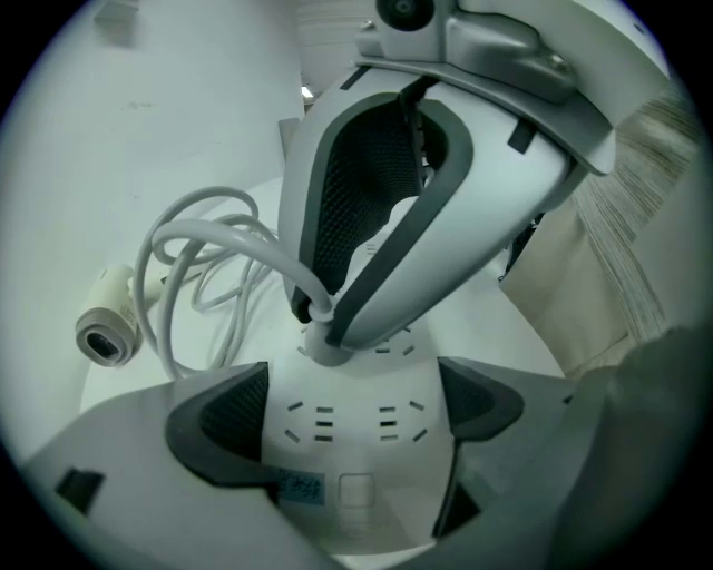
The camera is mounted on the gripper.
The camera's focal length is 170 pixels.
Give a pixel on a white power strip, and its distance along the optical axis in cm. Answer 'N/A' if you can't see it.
(353, 428), 6.2 cm
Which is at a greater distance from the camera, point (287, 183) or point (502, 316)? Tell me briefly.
Of point (287, 183) and point (502, 316), the one sitting further away is point (502, 316).
